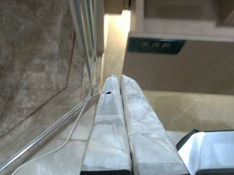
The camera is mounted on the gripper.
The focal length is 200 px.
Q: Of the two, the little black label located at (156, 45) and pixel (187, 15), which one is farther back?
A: Pixel (187, 15)
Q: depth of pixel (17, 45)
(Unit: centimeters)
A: 72.3 centimeters
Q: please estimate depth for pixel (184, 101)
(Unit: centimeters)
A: 69.2 centimeters
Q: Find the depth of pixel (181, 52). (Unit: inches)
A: 14.3 inches
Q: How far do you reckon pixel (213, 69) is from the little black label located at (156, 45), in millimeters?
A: 153 millimeters
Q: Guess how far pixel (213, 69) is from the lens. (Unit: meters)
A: 0.421 meters
